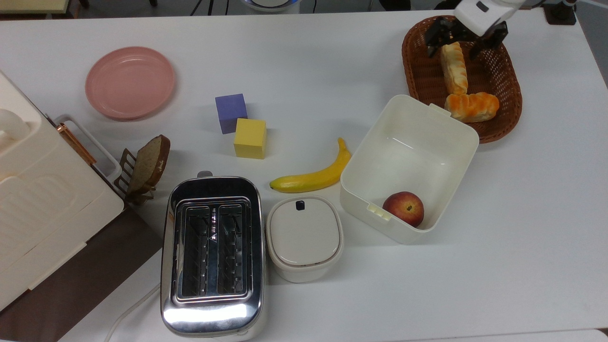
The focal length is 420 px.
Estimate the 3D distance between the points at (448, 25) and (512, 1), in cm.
13.5
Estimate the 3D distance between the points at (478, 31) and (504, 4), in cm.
5.6
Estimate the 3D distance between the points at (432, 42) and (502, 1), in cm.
16.7
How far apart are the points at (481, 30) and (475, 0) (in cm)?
5.0
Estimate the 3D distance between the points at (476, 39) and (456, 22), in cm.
5.7
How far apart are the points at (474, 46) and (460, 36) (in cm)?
9.4
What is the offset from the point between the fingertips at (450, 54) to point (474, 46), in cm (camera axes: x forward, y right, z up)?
-1.6, 4.6, 1.3
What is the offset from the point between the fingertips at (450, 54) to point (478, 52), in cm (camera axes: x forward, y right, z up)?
-2.7, 4.9, -0.3
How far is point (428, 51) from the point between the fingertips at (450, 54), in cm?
5.7
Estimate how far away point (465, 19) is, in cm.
70.2
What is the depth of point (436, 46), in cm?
85.0
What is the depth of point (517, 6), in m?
0.704
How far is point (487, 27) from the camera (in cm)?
69.1
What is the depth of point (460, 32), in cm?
81.0
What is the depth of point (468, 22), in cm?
70.2
